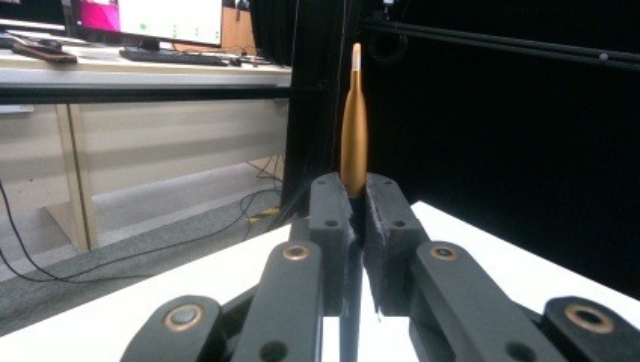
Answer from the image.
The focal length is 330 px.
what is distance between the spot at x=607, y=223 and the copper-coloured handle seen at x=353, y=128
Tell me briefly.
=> About 1256 mm, straight-line.
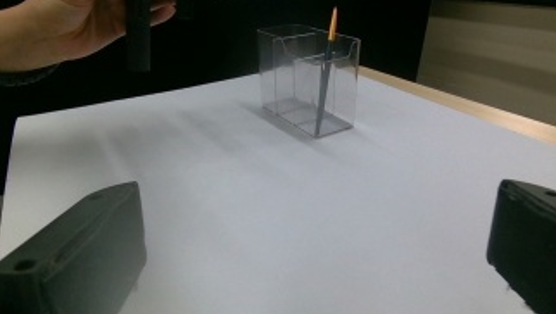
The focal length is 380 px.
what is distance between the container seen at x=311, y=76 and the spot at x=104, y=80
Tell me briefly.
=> About 816 mm, straight-line.
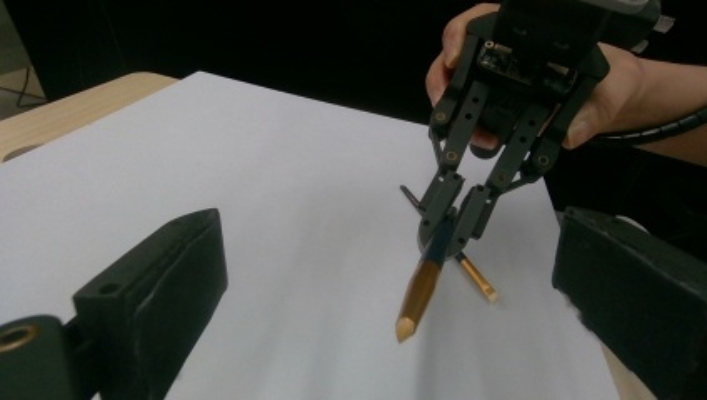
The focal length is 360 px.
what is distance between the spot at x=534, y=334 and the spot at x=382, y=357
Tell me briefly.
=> About 117 mm, straight-line.
